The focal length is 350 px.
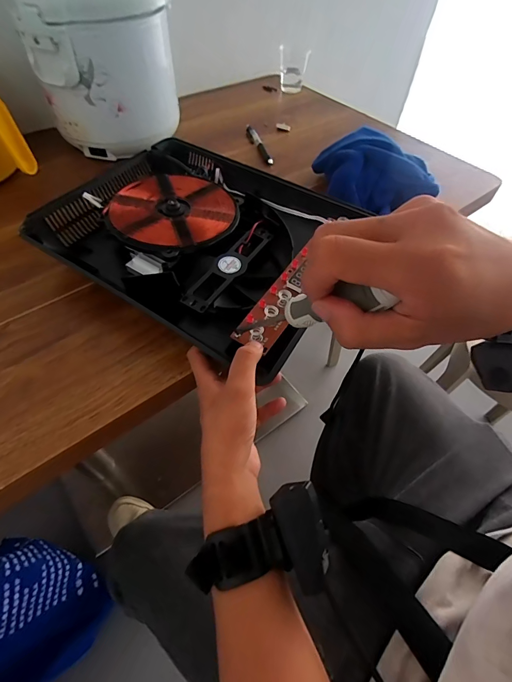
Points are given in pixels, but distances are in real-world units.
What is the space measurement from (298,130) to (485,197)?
1.189 ft

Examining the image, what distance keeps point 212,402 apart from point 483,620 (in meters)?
0.269

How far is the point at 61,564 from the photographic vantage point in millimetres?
740

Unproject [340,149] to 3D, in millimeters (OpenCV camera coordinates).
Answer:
(125, -284, 519)

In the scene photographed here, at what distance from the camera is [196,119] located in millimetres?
705

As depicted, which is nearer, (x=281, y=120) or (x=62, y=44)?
(x=62, y=44)

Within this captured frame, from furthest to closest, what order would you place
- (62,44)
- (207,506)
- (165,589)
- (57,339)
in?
(62,44) > (165,589) > (57,339) > (207,506)

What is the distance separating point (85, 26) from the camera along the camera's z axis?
444 mm

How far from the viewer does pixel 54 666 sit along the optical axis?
67.1 centimetres

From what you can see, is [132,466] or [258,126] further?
[132,466]

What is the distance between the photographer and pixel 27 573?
67.2 cm

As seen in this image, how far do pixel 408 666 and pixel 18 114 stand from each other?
0.961m

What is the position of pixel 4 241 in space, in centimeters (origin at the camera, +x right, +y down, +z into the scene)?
(-32.7, -12.9, 45.5)

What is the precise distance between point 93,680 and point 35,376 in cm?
82.3

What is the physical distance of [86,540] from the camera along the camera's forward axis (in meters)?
0.934

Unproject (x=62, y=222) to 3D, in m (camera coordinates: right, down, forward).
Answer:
(-0.240, -0.148, 0.434)

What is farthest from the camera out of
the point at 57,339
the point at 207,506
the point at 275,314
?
the point at 57,339

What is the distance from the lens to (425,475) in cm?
46.2

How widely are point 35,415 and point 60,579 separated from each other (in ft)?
2.088

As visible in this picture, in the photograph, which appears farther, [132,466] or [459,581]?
[132,466]

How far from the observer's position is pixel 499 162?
104.9 centimetres

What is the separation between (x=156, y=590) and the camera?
16.17 inches

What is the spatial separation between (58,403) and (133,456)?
29.00 inches
